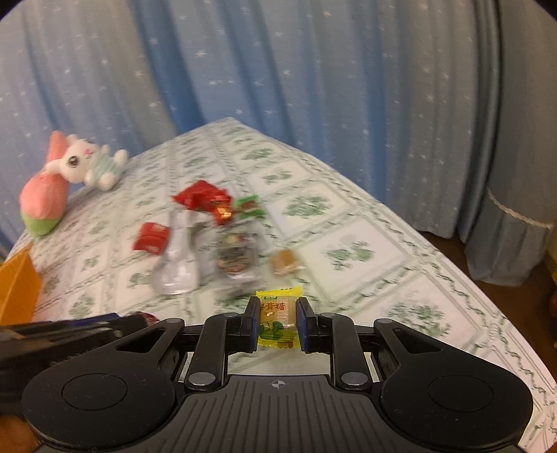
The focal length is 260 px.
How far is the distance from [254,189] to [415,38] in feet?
2.86

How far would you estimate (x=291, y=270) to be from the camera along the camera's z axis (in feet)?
0.75

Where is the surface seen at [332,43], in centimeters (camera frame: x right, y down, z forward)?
(16.0, -57.2, 58.4)

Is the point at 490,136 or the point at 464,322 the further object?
the point at 490,136

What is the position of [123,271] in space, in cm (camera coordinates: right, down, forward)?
(-18.8, 3.7, 27.8)

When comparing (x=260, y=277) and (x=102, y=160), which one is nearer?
(x=260, y=277)

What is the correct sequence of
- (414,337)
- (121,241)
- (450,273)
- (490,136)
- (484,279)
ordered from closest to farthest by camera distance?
1. (414,337)
2. (450,273)
3. (121,241)
4. (490,136)
5. (484,279)

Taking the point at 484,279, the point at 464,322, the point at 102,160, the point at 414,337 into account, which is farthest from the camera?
the point at 484,279

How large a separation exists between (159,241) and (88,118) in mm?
719

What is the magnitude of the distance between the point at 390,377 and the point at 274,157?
38.5cm

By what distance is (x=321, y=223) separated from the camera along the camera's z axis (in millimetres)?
266

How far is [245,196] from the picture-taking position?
0.34 metres

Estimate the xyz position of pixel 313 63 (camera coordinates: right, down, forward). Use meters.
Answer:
(0.108, -0.531, 0.646)

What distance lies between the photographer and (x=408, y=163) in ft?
3.21

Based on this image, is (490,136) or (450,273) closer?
(450,273)

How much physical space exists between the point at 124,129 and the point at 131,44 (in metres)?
0.30

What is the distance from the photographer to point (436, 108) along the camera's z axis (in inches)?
30.17

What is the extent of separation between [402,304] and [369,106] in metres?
0.74

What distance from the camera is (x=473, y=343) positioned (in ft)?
0.45

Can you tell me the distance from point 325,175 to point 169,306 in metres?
0.24

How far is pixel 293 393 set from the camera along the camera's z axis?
52 millimetres

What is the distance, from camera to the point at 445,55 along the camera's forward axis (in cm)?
60.3

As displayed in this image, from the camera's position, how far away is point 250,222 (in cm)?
26.1
